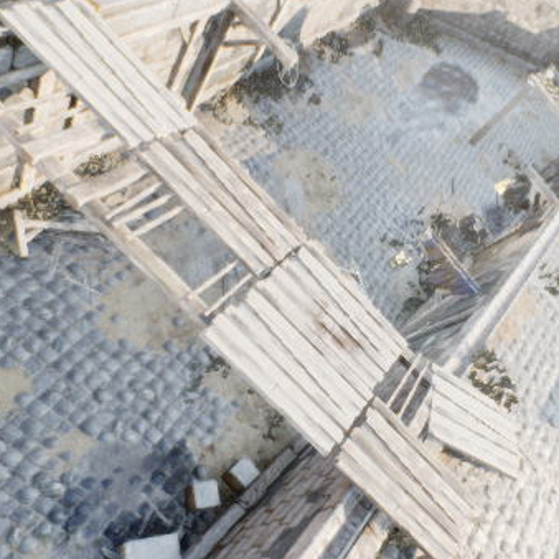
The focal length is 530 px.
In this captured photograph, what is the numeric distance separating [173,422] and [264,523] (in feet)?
8.24

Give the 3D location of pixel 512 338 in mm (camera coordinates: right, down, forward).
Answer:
(4418, 1123, 9413)

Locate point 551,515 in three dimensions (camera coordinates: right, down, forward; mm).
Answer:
(4356, 3770, 7449)

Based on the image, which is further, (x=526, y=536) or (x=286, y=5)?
(x=286, y=5)

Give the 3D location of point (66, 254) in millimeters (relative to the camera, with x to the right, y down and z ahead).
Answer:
(-3534, -314, 9902)

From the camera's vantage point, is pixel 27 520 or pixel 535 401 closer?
pixel 27 520

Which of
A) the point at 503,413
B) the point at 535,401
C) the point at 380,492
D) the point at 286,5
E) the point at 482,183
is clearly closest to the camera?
the point at 380,492

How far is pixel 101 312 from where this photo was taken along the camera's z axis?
9591 mm

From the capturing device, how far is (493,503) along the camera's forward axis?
276 inches

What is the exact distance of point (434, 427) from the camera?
6.96 m

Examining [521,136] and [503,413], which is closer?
[503,413]

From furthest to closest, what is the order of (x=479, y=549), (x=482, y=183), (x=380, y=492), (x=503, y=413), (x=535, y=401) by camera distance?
(x=482, y=183), (x=535, y=401), (x=503, y=413), (x=479, y=549), (x=380, y=492)

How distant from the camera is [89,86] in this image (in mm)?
7226

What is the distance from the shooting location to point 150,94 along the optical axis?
768cm

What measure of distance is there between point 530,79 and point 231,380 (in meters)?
15.4

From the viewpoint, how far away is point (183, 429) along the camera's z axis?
9048 mm

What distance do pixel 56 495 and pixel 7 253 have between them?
399cm

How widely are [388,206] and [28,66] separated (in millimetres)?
9990

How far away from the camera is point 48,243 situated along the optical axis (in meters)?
9.87

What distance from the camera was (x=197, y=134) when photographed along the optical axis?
7727mm

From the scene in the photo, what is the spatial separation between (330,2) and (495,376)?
41.6 feet

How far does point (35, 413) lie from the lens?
822cm

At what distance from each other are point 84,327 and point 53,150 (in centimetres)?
363
